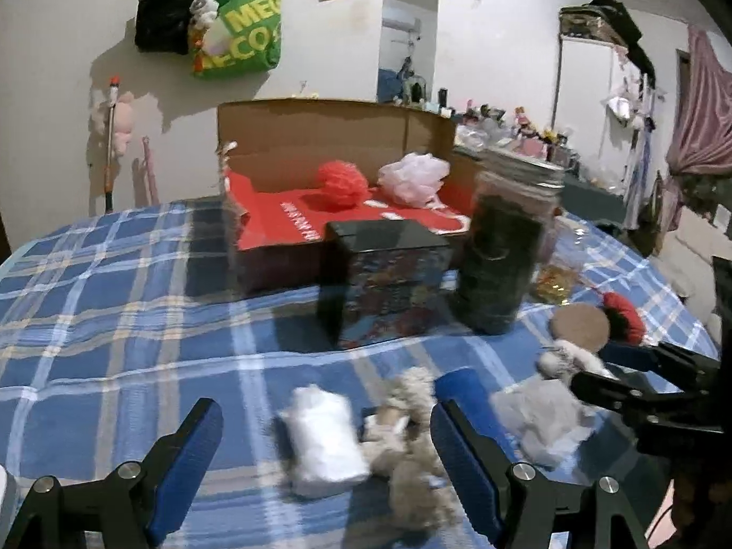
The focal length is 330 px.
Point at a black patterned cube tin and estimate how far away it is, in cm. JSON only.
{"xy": [381, 269], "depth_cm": 17.1}
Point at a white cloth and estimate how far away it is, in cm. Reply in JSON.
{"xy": [331, 465], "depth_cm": 11.5}
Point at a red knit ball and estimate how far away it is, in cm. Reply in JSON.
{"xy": [343, 183], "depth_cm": 35.9}
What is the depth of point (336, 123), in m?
0.407
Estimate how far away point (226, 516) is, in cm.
11.2
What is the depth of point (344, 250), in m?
0.165
